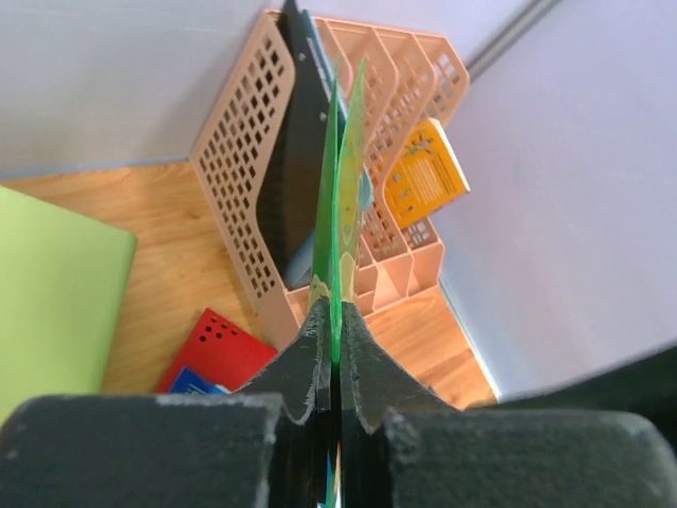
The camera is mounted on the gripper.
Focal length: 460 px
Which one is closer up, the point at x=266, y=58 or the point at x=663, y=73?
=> the point at x=266, y=58
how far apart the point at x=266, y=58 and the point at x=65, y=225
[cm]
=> ~27.0cm
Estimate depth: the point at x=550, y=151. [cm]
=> ~73.7cm
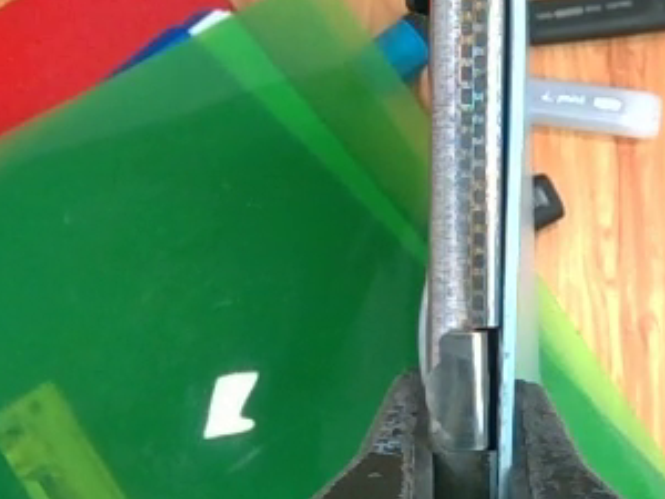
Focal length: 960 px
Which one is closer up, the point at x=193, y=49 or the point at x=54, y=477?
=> the point at x=54, y=477
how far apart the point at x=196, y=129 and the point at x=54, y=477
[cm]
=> ~16.2cm
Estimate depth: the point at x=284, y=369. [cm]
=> ~41.7cm
